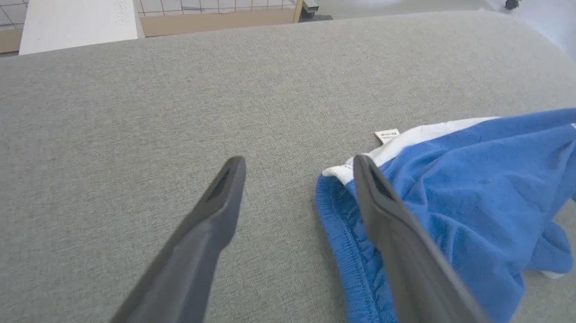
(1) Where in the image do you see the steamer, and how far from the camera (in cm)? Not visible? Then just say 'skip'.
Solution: skip
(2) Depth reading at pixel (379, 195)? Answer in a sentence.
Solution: From where the picture was taken, pixel (379, 195) is about 8.8 cm away.
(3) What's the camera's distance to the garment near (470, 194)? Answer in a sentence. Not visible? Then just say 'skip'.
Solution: From where the picture was taken, the garment near (470, 194) is about 17.9 cm away.
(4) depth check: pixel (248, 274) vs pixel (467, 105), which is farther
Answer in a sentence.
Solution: Measured from the camera, the farther of pixel (248, 274) and pixel (467, 105) is pixel (467, 105).
